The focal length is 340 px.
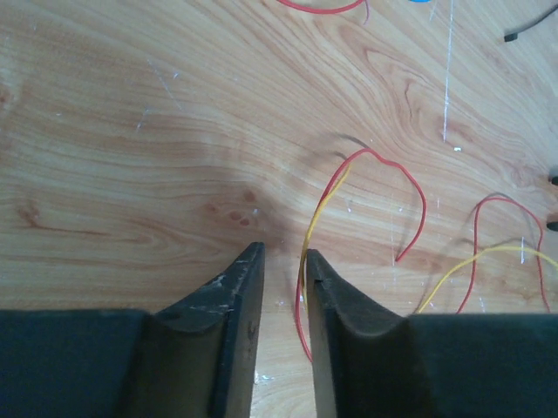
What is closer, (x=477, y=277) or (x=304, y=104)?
(x=304, y=104)

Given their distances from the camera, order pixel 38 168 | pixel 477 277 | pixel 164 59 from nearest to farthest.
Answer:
pixel 38 168 < pixel 164 59 < pixel 477 277

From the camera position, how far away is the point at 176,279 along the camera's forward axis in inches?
5.19

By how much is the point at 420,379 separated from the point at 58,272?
0.115m

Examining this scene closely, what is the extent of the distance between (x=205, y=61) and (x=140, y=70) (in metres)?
0.026

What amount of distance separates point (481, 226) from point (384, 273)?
0.127 meters

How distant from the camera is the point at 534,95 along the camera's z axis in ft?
1.090

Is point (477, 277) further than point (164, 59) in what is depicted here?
Yes

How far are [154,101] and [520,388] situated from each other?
130 millimetres

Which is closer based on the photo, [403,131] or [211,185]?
[211,185]

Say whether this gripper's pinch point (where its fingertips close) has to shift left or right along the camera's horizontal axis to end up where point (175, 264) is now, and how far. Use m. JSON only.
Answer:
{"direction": "left", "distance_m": 0.041}

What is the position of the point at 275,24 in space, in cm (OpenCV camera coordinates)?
(-0.4, -8.5, 15.3)

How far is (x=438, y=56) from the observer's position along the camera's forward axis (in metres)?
0.231

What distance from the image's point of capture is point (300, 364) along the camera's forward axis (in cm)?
17.0

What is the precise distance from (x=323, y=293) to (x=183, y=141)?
80mm

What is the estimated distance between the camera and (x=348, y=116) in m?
0.183

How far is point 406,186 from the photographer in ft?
0.708

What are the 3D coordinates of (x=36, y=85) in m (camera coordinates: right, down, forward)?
(-0.077, -0.039, 0.104)

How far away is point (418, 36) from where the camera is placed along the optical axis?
217 mm

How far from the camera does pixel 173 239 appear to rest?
0.131m

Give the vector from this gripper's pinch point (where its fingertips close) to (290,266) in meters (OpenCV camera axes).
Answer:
(0.004, 0.007, 0.015)

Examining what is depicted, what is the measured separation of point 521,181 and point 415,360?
36.1cm

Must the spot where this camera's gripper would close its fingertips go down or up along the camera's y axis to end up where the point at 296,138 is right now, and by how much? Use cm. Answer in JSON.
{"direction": "up", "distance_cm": 5.4}

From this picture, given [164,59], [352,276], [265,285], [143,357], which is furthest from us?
[352,276]

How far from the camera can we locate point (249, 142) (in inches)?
5.84

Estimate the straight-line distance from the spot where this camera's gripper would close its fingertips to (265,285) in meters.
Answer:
0.018

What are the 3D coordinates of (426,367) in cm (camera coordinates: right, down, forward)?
(1.4, 1.5, 3.2)
